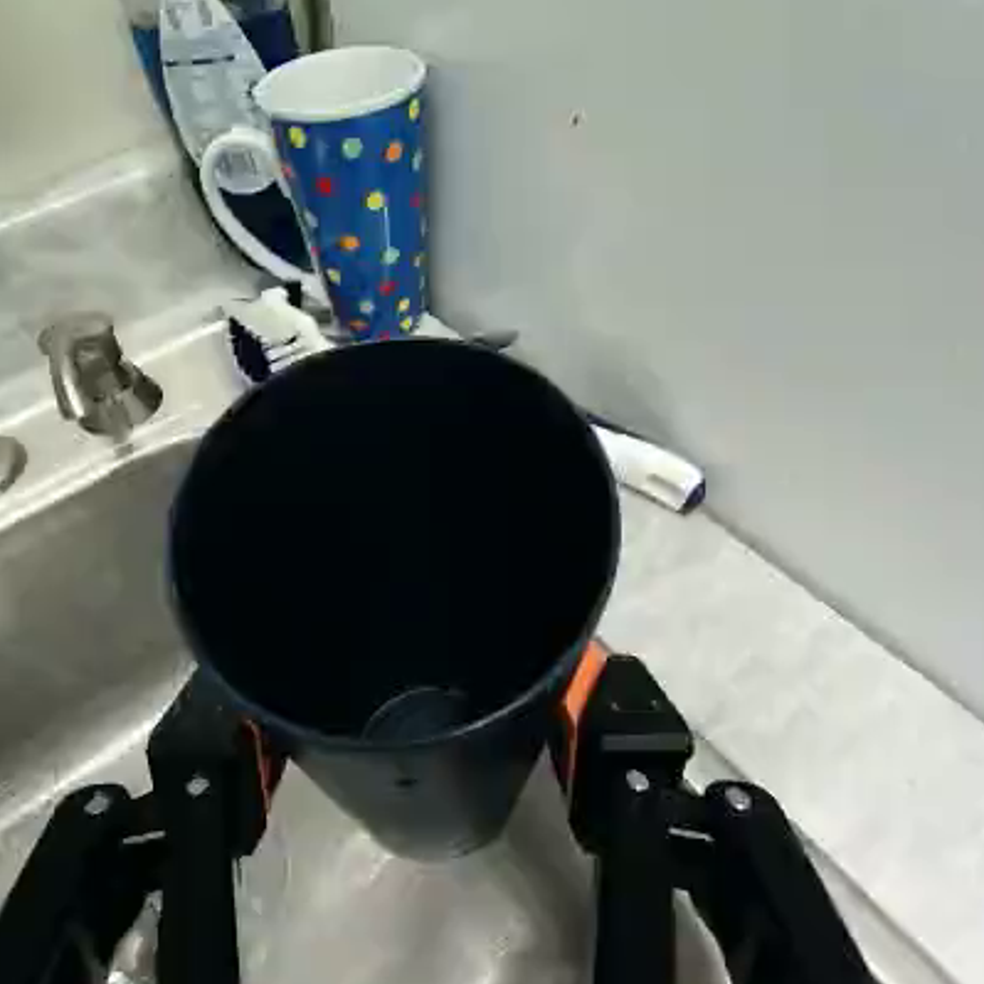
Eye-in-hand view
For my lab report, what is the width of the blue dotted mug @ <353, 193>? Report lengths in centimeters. 12.4 centimeters.
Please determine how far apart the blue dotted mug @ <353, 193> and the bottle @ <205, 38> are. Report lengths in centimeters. 11.4 centimeters.
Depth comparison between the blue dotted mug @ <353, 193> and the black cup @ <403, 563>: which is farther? The blue dotted mug.
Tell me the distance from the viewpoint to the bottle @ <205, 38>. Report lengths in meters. 0.306 meters.
